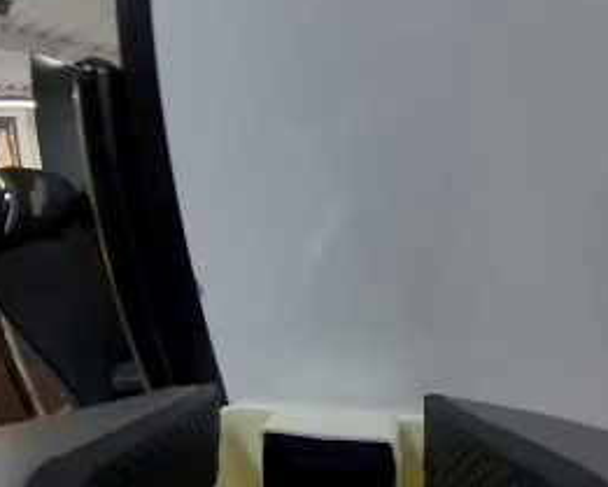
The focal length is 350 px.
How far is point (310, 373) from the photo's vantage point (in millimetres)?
146

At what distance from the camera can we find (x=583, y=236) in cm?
10.4

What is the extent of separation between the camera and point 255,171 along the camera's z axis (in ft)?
0.43

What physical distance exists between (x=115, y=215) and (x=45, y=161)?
1508 mm

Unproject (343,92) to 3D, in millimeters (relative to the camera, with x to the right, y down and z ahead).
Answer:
(13, -52, 114)

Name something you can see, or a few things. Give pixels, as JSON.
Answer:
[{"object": "dark eraser", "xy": [331, 478]}]

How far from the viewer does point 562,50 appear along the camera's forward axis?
0.09 m

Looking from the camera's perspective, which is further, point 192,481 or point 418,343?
point 418,343

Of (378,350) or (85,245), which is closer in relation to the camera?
(378,350)

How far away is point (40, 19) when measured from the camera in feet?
11.26

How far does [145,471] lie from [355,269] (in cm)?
9.1

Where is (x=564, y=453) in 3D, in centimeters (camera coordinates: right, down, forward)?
(4.7, 4.0, 5.1)

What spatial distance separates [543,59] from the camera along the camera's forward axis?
0.09 metres

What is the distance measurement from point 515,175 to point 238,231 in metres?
0.10

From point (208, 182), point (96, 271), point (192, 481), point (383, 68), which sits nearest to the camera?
point (192, 481)

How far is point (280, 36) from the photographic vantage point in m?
0.12

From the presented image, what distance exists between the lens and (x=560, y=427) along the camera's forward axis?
0.198ft
